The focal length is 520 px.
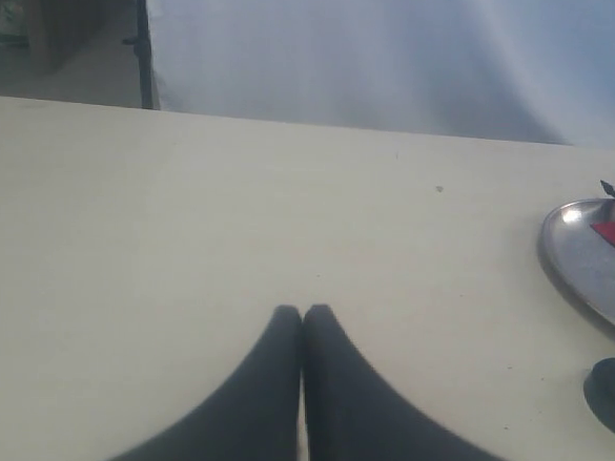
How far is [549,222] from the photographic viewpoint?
526 mm

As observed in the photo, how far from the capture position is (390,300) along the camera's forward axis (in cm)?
41.9

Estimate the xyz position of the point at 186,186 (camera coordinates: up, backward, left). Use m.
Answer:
(0.045, -0.529, 0.124)

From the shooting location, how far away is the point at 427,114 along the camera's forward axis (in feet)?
3.595

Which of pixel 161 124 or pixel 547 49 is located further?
pixel 547 49

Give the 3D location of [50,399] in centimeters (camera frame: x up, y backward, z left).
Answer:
(-9.9, -30.8, 15.0)

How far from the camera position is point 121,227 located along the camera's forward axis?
45.5 centimetres

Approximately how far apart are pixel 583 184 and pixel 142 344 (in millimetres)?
564

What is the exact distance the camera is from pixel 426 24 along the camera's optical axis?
98.3cm

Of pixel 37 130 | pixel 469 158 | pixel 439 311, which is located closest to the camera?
pixel 439 311

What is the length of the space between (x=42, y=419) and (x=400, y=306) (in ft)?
0.839

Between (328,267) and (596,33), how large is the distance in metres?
0.983

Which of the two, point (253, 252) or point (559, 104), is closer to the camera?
point (253, 252)

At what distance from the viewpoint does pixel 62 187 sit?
498 millimetres

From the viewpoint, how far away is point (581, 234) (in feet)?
1.750

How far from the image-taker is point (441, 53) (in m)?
1.025

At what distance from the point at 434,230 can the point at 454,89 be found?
0.663m

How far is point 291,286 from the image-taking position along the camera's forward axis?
0.418m

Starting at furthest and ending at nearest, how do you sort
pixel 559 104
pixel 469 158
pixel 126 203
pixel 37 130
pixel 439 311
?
pixel 559 104 → pixel 469 158 → pixel 37 130 → pixel 126 203 → pixel 439 311

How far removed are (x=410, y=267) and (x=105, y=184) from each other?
0.305m

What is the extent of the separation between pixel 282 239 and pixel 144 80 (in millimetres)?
616

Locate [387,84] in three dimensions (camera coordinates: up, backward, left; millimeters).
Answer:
(292, -1029, -160)
